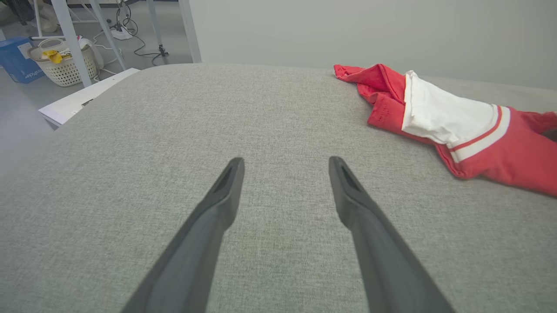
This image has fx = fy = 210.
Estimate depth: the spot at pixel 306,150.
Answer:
Approx. 204 mm.
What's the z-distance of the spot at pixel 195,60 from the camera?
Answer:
Approx. 616 mm.
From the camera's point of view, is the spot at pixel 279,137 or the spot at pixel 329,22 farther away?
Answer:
The spot at pixel 329,22.
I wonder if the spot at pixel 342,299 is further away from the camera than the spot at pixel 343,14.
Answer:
No.
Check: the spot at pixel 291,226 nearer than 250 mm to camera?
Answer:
Yes.
